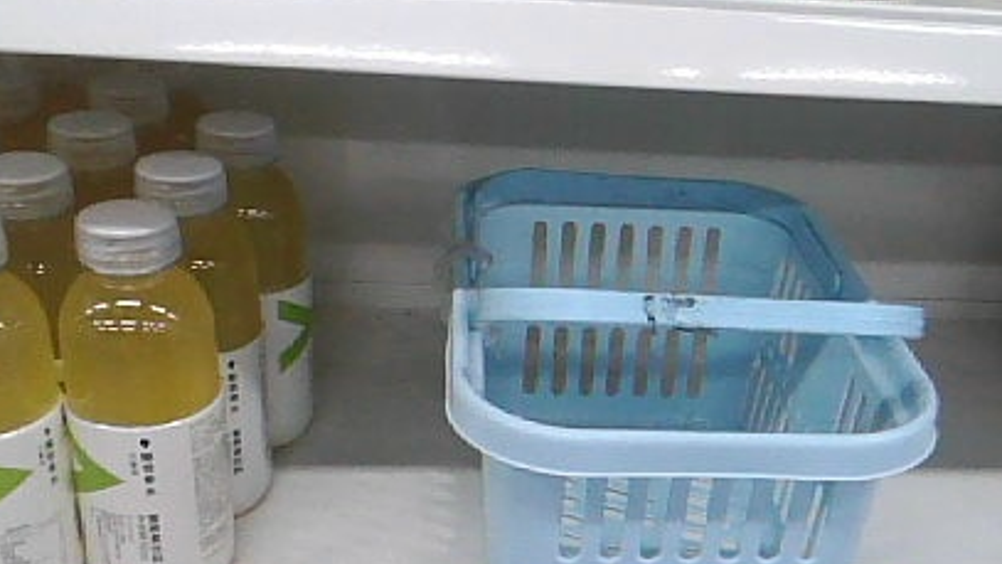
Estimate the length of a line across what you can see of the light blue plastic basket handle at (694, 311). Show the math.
True size ~ 17.3 cm
Opposite edges: (476, 304), (922, 320)
Size in pixels = sqrt((922 - 476)**2 + (320 - 304)**2) = 446 px
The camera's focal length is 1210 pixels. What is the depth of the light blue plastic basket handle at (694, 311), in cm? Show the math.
Depth = focal length * true size / size in pixels = 1210 * 17.3 / 446 = 46.9 cm
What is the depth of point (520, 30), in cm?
43.1
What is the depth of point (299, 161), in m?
0.806
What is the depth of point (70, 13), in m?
0.410
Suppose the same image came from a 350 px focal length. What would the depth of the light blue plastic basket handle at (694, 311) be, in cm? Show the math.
Depth = focal length * true size / size in pixels = 350 * 17.3 / 446 = 13.6 cm
